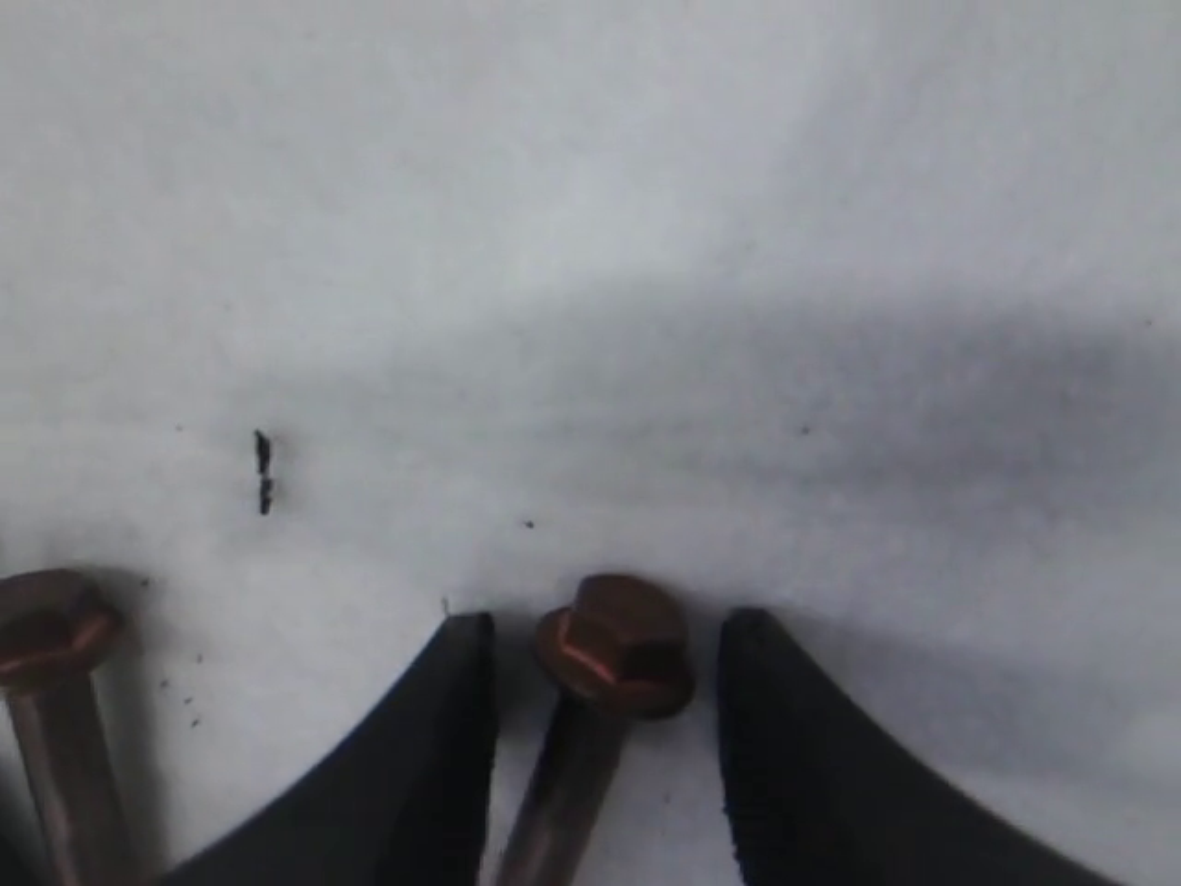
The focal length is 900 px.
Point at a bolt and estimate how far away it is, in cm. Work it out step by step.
Location: (613, 650)
Opposite edges: (586, 844), (627, 576)
Span in pixels = sqrt((627 - 586)**2 + (844 - 576)**2) = 271 px
Actual span ~ 3.5 cm
Distance from the camera = focal length * actual span / span in pixels = 900 * 3.5 / 271 = 11.6 cm
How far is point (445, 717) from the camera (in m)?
0.085
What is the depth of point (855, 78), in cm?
10.7
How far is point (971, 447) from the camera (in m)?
0.115
